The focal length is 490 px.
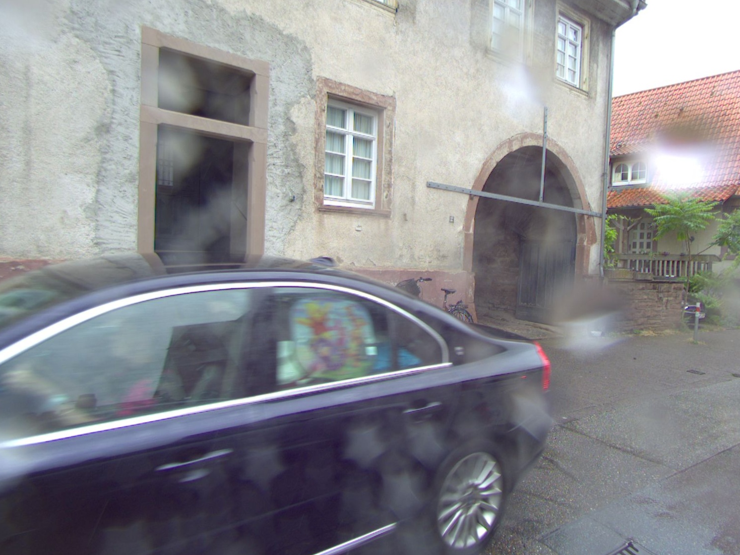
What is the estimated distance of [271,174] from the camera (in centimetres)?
622

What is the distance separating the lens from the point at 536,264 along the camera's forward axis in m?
11.7

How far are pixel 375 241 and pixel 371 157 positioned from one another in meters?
1.24

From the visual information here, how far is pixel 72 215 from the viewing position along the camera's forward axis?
16.3ft

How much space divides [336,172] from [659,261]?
1695 centimetres

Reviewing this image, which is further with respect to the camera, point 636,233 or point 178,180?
point 636,233

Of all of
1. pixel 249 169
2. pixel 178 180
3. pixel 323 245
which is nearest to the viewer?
pixel 249 169

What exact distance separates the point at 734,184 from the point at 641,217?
331 centimetres

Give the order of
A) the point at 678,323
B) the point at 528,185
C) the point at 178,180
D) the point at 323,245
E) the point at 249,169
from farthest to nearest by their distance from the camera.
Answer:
the point at 678,323 → the point at 528,185 → the point at 178,180 → the point at 323,245 → the point at 249,169

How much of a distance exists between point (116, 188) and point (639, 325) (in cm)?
1177

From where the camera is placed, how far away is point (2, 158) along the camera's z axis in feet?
15.1

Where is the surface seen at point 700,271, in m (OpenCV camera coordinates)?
(11.44, -0.22, 16.82)

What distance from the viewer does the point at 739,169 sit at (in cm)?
1776

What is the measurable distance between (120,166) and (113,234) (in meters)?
0.69

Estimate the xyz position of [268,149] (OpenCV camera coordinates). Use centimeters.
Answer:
(-129, -157, 619)

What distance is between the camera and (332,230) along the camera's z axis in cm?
680

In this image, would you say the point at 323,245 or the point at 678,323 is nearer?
the point at 323,245

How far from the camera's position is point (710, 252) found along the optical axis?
16.8 m

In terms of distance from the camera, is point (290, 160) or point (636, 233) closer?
point (290, 160)

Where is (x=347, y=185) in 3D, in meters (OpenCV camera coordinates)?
(-0.33, -1.30, 7.15)

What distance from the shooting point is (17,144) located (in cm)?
464

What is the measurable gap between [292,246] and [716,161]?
19.0m

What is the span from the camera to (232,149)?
25.1 ft
